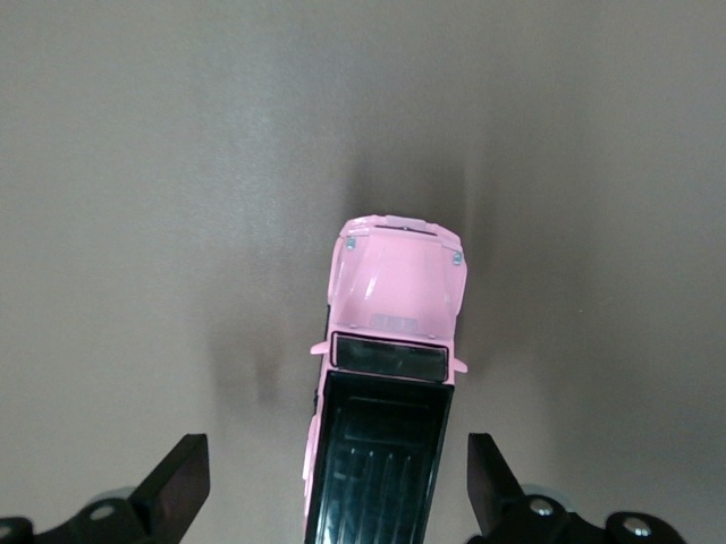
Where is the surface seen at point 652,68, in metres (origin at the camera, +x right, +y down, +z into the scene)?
(0.113, -0.082, 0.171)

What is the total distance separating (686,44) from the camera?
17.0 centimetres

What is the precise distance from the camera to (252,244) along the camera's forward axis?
7.14 inches

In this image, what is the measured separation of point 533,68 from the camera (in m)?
0.171

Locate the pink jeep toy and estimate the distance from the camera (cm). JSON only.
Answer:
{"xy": [386, 387], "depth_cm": 13.9}

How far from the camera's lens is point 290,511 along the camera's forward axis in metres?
0.203

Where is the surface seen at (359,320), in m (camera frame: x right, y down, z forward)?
(-0.003, 0.015, 0.148)

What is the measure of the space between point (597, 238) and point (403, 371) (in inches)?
4.15

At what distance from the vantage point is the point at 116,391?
19.2 centimetres

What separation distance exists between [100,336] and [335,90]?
14.3 cm

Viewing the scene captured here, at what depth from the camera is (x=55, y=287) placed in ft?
0.602

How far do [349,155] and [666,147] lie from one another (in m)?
0.128

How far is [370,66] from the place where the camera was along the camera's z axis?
0.558ft

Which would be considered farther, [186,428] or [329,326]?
[186,428]

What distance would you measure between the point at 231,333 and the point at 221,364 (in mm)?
15

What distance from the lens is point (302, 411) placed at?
0.194 m

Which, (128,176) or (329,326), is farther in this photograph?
(128,176)

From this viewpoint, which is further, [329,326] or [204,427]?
[204,427]
